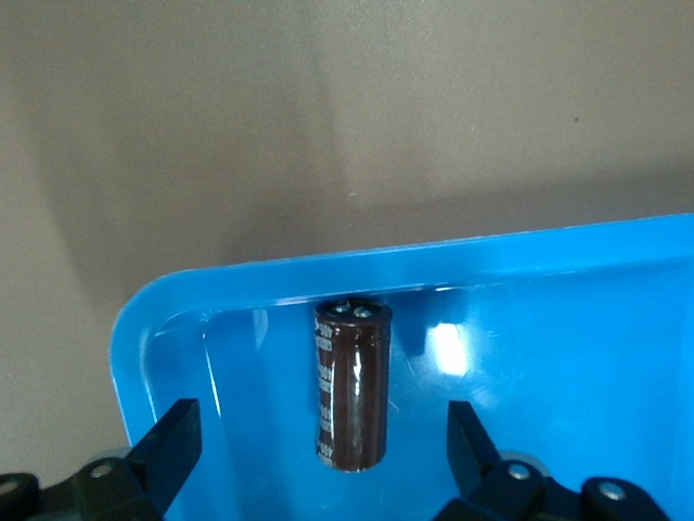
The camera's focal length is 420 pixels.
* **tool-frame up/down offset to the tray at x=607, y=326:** Up by 35 millimeters
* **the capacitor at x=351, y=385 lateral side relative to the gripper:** Right
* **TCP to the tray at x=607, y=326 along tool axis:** 15 millimeters
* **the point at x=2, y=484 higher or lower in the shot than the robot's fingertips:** Lower
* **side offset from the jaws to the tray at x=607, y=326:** Right by 119 millimeters
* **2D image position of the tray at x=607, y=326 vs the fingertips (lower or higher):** Higher
